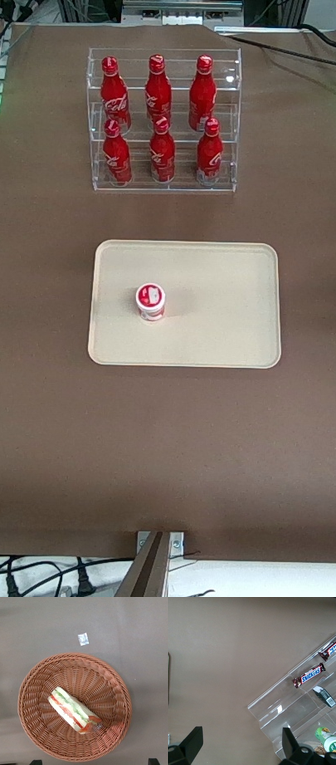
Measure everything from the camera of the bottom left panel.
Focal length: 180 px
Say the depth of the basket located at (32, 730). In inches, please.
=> 19.3
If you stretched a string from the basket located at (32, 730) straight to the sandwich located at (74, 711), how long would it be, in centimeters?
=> 16.0
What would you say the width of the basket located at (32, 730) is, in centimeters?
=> 29.6
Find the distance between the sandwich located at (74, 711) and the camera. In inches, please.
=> 16.3
